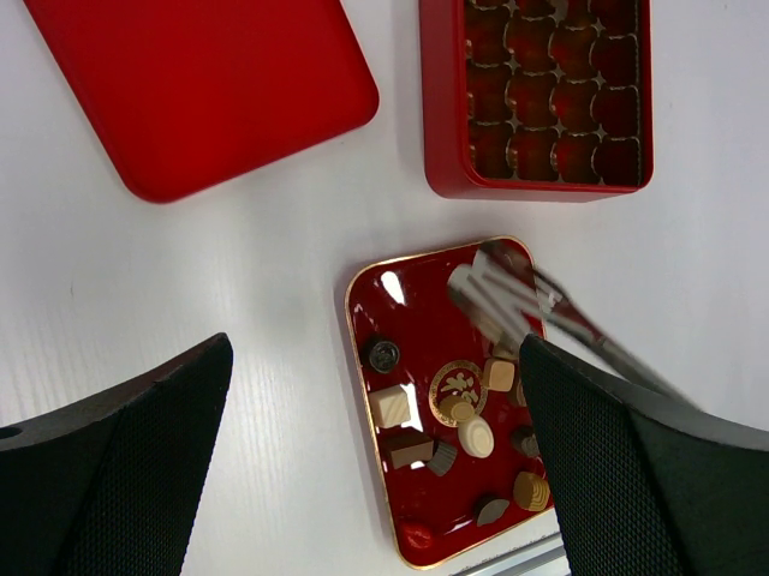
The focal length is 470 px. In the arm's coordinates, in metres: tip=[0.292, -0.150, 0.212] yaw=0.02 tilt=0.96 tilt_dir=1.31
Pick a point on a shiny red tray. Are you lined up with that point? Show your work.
Shiny red tray: pixel (399, 303)
Spot straight below the gripper: (274, 324)
Error right in the image ≈ 0.094 m
Error up in the image ≈ 0.015 m
Image right, in the arm's axes = (cos(yaw), sin(yaw)) = (cos(0.02), sin(0.02)) = (1.000, 0.020)
Image up, in the arm's axes = (-sin(yaw), cos(yaw)) = (-0.020, 1.000)
Move = error right * image right + error up * image up = 0.094 * (1.000, 0.020) + 0.015 * (-0.020, 1.000) = (0.094, 0.017) m
Target = tip + move = (0.292, -0.150) + (0.094, 0.017) = (0.386, -0.133) m
Distance to move = sqrt(0.094^2 + 0.017^2) = 0.096 m
Lined up (within 0.02 m)? 0.096 >= 0.02, so no
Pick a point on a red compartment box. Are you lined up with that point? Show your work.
Red compartment box: pixel (561, 132)
Spot straight below the gripper: (274, 324)
Error right in the image ≈ 0.213 m
Error up in the image ≈ 0.149 m
Image right, in the arm's axes = (cos(yaw), sin(yaw)) = (cos(0.02), sin(0.02)) = (1.000, 0.020)
Image up, in the arm's axes = (-sin(yaw), cos(yaw)) = (-0.020, 1.000)
Move = error right * image right + error up * image up = 0.213 * (1.000, 0.020) + 0.149 * (-0.020, 1.000) = (0.210, 0.153) m
Target = tip + move = (0.292, -0.150) + (0.210, 0.153) = (0.502, 0.003) m
Distance to move = sqrt(0.210^2 + 0.153^2) = 0.260 m
Lined up (within 0.02 m)? 0.260 >= 0.02, so no
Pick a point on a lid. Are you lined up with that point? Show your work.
Lid: pixel (198, 90)
Spot straight below the gripper: (274, 324)
Error right in the image ≈ -0.052 m
Error up in the image ≈ 0.155 m
Image right, in the arm's axes = (cos(yaw), sin(yaw)) = (cos(0.02), sin(0.02)) = (1.000, 0.020)
Image up, in the arm's axes = (-sin(yaw), cos(yaw)) = (-0.020, 1.000)
Move = error right * image right + error up * image up = -0.052 * (1.000, 0.020) + 0.155 * (-0.020, 1.000) = (-0.055, 0.154) m
Target = tip + move = (0.292, -0.150) + (-0.055, 0.154) = (0.237, 0.004) m
Distance to move = sqrt((-0.055)^2 + 0.154^2) = 0.164 m
Lined up (within 0.02 m)? 0.164 >= 0.02, so no
